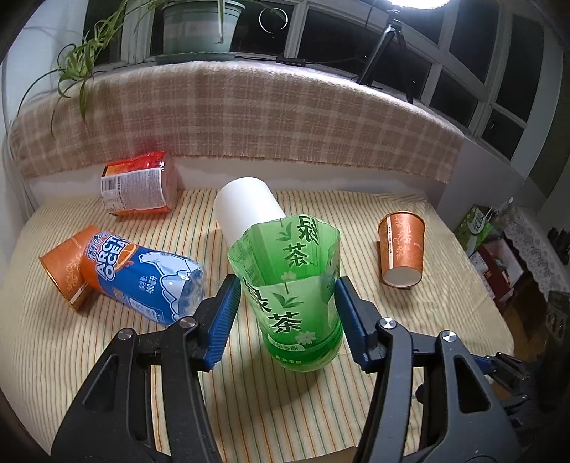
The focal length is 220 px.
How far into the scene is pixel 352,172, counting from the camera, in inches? approx. 14.6 inches
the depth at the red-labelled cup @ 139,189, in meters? approx. 0.222 meters
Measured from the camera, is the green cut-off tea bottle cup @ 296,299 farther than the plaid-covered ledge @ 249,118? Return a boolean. false
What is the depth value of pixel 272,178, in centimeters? approx. 34.6 centimeters
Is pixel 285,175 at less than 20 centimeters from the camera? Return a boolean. false
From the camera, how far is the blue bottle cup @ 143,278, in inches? approx. 5.6 inches
